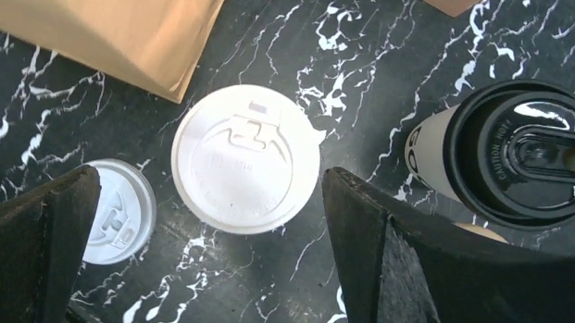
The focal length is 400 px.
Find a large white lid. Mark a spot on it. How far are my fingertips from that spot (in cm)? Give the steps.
Where the fingertips would meet: pixel (208, 174), depth ≈ 14.9 cm
Large white lid: pixel (245, 157), depth ≈ 23.4 cm
Ahead = object depth − fingertip depth = 23.4 − 14.9 = 8.5 cm
Right of the fingertips ≈ 1.7 cm
Down from the fingertips ≈ 0.0 cm
Total distance = √(ahead² + right² + down²) = √(8.5² + 1.7² + 0.0²) = 8.7 cm
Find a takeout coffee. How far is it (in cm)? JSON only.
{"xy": [517, 153], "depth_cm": 22.2}
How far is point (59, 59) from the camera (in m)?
0.364
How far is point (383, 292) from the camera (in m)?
0.095
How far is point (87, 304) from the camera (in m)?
0.350
